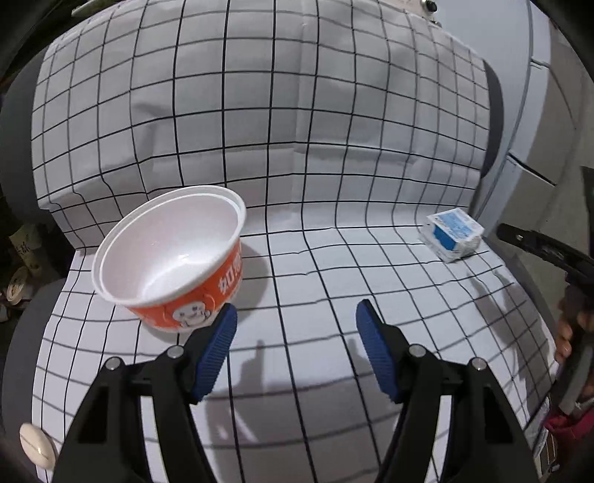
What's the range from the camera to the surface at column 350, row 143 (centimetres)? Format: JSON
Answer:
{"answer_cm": 24.4}
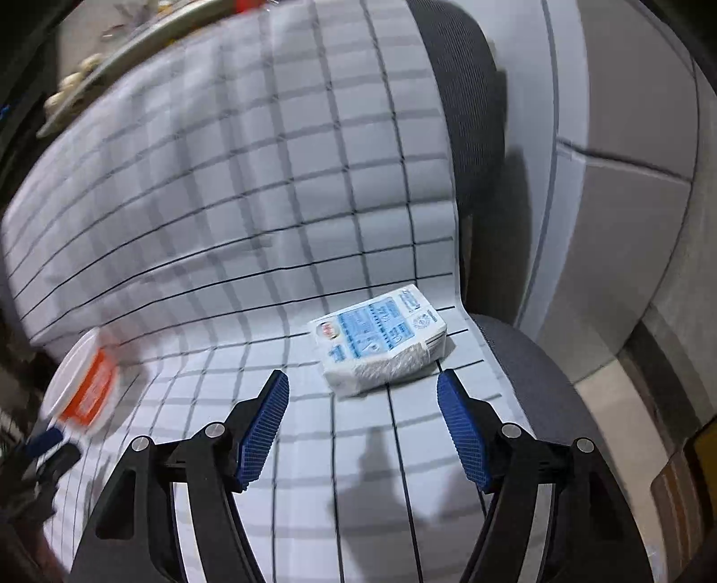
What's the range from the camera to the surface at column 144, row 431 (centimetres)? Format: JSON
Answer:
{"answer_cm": 19.3}
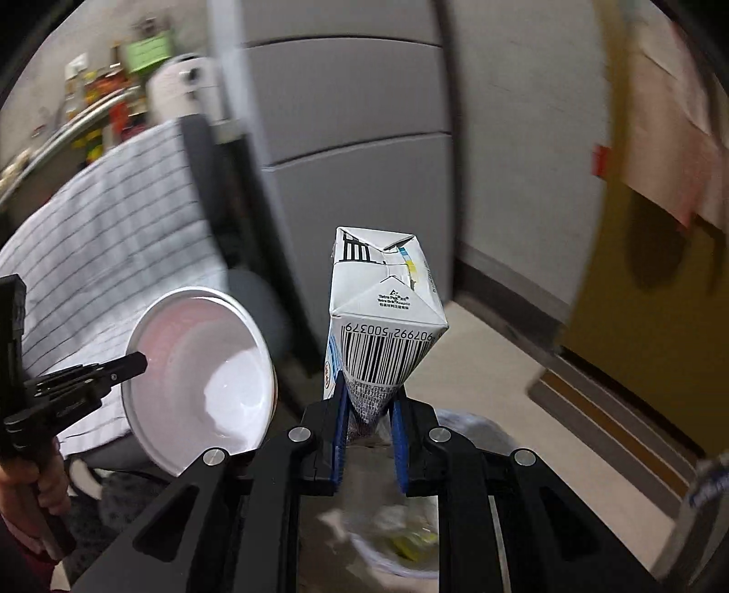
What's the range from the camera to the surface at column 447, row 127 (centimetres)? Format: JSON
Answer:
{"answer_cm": 62.8}
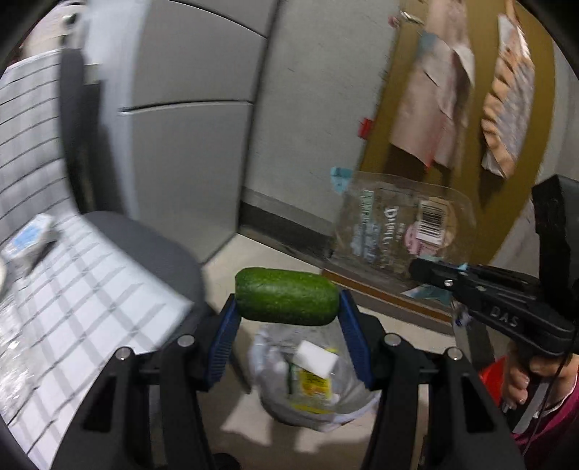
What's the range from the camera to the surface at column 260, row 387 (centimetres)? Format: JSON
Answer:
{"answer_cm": 31.9}
